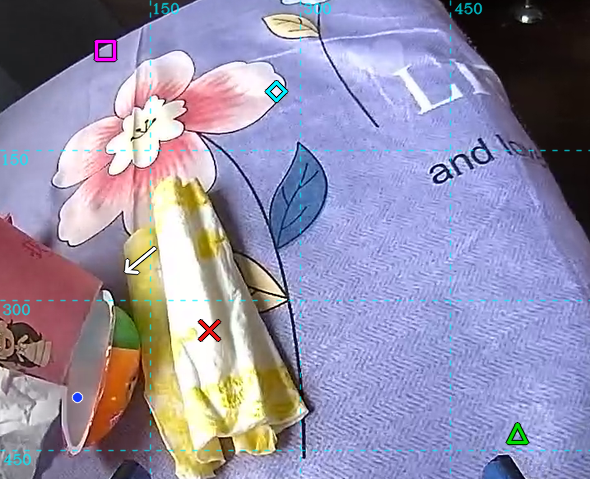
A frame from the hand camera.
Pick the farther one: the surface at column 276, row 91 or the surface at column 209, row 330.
the surface at column 276, row 91

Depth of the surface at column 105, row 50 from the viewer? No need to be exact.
41 cm

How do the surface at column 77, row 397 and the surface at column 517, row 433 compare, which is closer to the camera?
the surface at column 517, row 433

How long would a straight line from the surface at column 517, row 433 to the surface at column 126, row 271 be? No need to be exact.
19 cm

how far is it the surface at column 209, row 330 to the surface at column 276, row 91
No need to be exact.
16 cm

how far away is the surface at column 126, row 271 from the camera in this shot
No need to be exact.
24 cm

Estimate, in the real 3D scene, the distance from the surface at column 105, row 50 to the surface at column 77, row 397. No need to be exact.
33 cm

